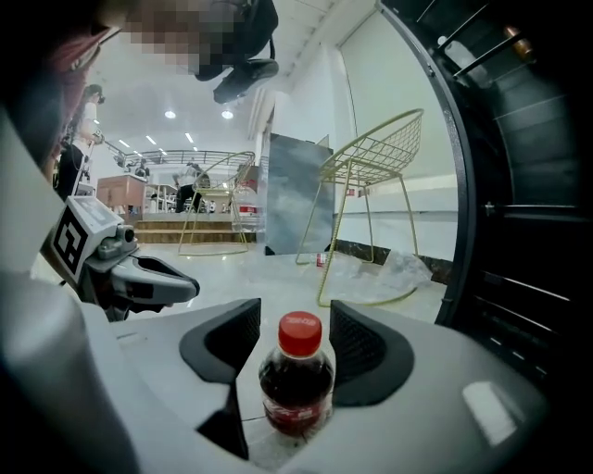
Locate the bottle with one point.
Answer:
(297, 383)

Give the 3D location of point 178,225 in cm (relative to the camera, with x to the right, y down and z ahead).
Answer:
(-134.9, -7.4, 134.4)

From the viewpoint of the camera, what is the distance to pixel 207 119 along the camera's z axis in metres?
4.80

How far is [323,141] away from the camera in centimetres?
114.5

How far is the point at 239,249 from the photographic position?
1028 millimetres

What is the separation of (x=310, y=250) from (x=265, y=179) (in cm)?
59.1

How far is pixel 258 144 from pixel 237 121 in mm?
1704

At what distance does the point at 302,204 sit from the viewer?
952 mm

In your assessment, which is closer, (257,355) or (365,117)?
(257,355)

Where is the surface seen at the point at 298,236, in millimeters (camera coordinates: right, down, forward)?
(22, 32, 964)

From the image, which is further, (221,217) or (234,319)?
(221,217)

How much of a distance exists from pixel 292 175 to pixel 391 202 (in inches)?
24.76

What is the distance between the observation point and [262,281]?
50.3cm

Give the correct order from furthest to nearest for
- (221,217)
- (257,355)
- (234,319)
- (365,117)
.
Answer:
(221,217) > (365,117) > (257,355) > (234,319)

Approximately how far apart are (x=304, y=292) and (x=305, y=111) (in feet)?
6.69

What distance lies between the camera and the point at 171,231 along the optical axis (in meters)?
1.09

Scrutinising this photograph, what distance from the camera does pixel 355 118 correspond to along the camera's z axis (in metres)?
1.03

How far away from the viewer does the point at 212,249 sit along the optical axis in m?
0.95
